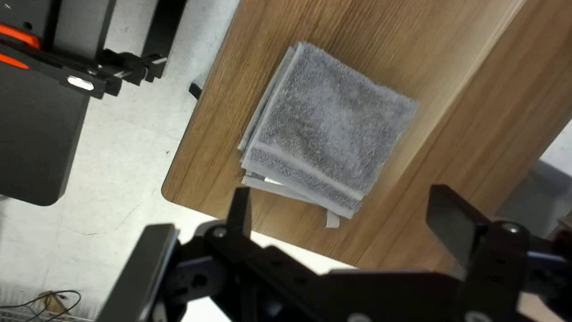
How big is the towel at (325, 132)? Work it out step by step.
Physical span ≈ 17.1 cm
Edge pixels: (262, 98), (383, 164)
Apparent span = sqrt((383 - 262)^2 + (164 - 98)^2) = 138 px
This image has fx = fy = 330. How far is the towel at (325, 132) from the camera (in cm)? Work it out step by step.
Distance = focal length * physical span / apparent span = 330 * 17.1 / 138 = 40.9 cm
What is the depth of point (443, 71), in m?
0.393
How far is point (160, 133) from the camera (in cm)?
112.8
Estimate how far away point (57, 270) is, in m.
1.347
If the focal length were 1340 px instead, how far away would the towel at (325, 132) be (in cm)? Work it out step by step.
Distance = focal length * physical span / apparent span = 1340 * 17.1 / 138 = 166.0 cm
